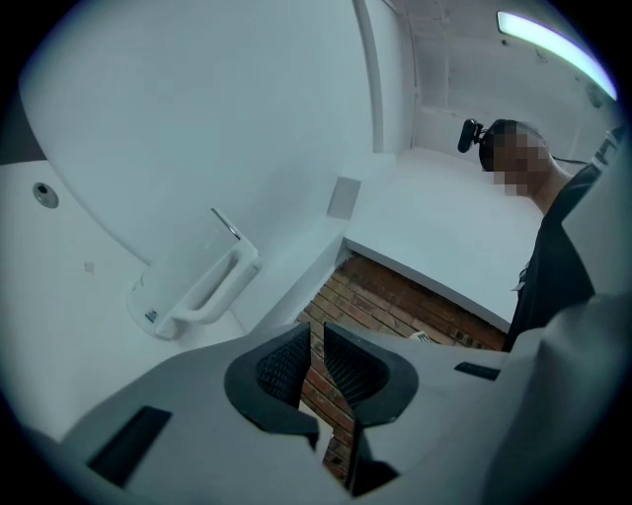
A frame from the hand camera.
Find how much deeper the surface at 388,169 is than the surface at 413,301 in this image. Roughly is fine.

25 centimeters.

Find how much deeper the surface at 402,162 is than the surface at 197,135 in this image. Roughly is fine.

86 centimeters.

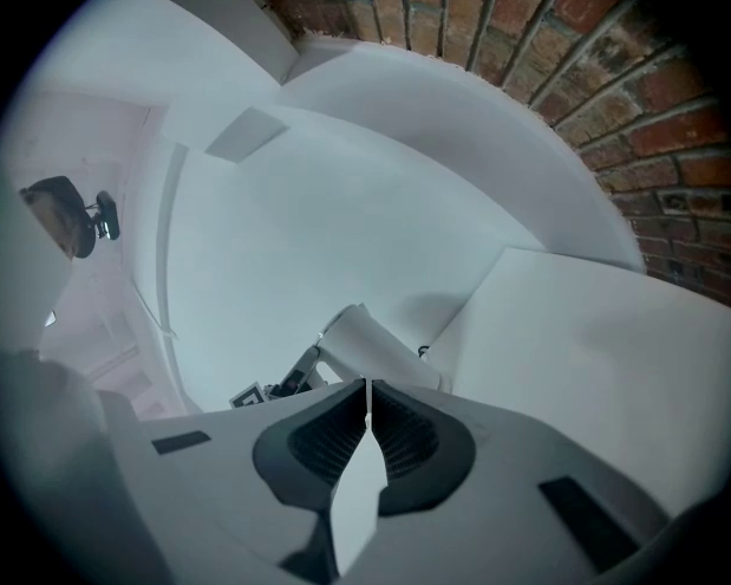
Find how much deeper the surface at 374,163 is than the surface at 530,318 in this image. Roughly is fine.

17 centimeters.

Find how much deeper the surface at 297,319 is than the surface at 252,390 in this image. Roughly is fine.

32 centimeters.

